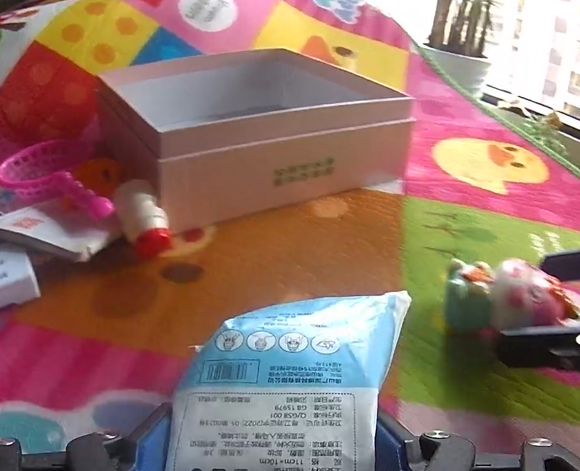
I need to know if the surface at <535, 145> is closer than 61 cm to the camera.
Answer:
yes
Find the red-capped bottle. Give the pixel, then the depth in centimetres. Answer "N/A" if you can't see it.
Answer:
<143, 212>, 25.6 cm
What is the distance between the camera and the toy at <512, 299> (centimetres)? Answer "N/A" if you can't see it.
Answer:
20.0 cm
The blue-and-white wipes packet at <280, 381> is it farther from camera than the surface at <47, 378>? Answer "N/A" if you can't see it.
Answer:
no
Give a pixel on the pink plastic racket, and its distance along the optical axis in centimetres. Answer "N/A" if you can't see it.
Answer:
<42, 174>, 32.3 cm
